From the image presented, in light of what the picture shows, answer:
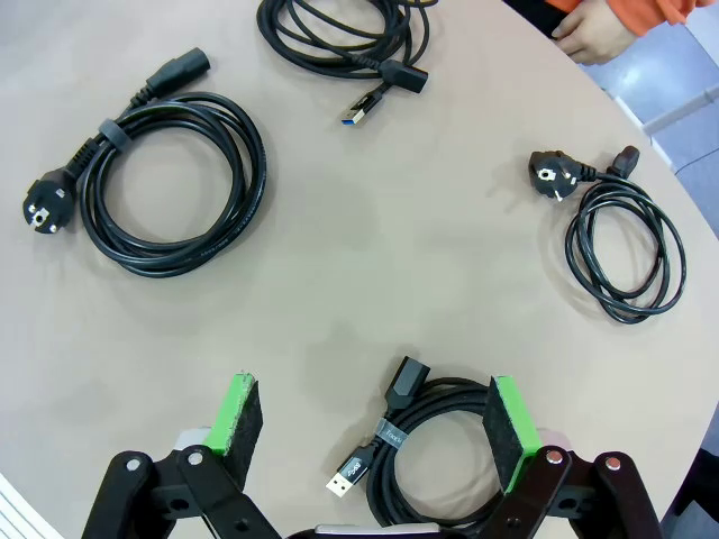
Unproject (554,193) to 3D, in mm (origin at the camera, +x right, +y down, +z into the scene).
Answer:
(144, -63, 278)

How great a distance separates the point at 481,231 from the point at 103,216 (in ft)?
0.830

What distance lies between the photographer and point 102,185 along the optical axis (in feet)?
0.729

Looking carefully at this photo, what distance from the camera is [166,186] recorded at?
0.244 meters

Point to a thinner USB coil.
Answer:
(343, 34)

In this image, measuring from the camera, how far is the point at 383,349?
0.257m

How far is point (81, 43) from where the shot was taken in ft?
0.792

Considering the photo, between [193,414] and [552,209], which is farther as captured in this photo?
[552,209]

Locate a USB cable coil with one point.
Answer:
[434,454]

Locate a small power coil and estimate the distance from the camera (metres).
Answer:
[617,243], 0.302 metres

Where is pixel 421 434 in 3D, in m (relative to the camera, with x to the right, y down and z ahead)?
(0.040, 0.104, 0.254)

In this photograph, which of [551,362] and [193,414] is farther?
[551,362]

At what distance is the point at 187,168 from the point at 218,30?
12.1 cm

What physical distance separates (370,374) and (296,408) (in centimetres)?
5.1

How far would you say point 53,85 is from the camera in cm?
23.4

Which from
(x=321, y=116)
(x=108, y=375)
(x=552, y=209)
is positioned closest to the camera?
(x=108, y=375)

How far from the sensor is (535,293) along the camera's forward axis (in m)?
0.281

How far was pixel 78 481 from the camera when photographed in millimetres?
208

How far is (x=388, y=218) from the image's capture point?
0.268 metres

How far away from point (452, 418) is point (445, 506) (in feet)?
0.219
